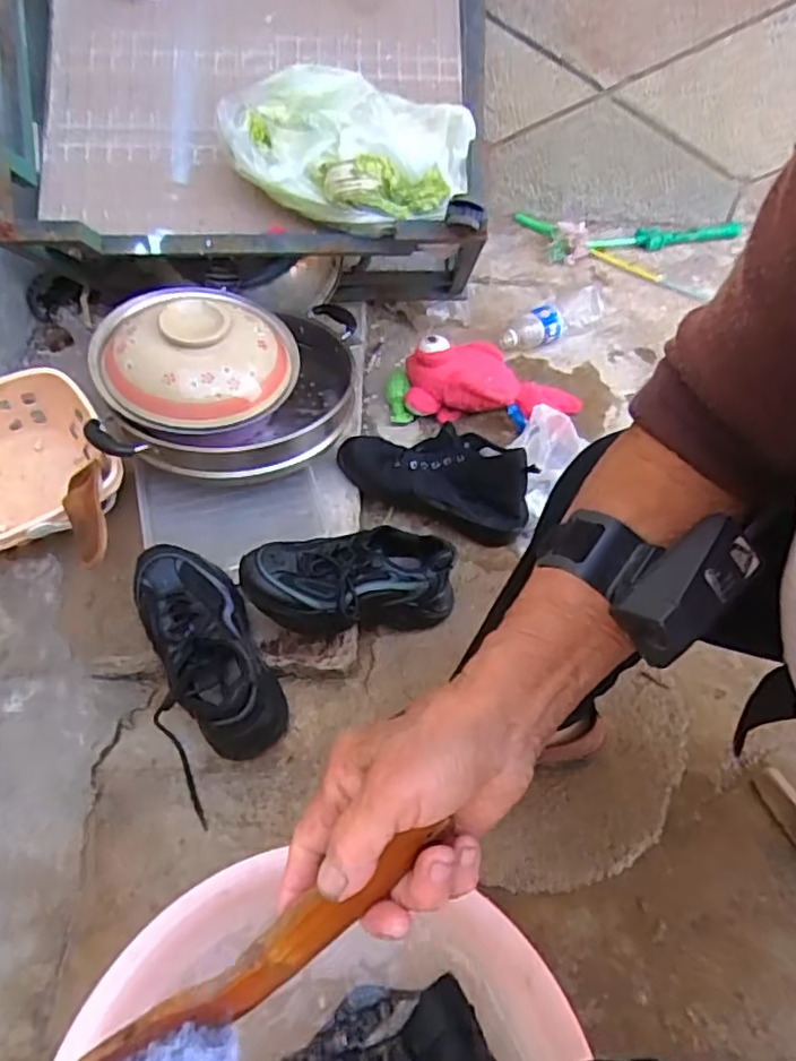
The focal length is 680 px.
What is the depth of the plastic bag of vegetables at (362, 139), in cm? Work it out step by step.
Edge pixels: (217, 117), (468, 180)
Actual size parallel to the image plane ≈ 34.0 cm
Apparent size = sqrt((468 - 217)^2 + (180 - 117)^2) = 259 px
Distance = focal length * actual size / apparent size = 680 * 34.0 / 259 = 89.3 cm
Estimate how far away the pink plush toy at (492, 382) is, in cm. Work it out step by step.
Edge pixels: (404, 399), (580, 399)
Actual size parallel to the image plane ≈ 27.7 cm
Apparent size = 580 - 404 = 176 px
Distance = focal length * actual size / apparent size = 680 * 27.7 / 176 = 107.0 cm
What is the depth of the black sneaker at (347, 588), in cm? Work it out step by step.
Edge pixels: (238, 580), (453, 569)
Actual size parallel to the image plane ≈ 25.0 cm
Apparent size = sqrt((453 - 238)^2 + (580 - 569)^2) = 215 px
Distance = focal length * actual size / apparent size = 680 * 25.0 / 215 = 79.1 cm
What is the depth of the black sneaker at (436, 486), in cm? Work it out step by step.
Edge pixels: (338, 447), (528, 515)
Actual size parallel to the image plane ≈ 27.5 cm
Apparent size = sqrt((528 - 338)^2 + (515 - 447)^2) = 202 px
Distance = focal length * actual size / apparent size = 680 * 27.5 / 202 = 92.6 cm
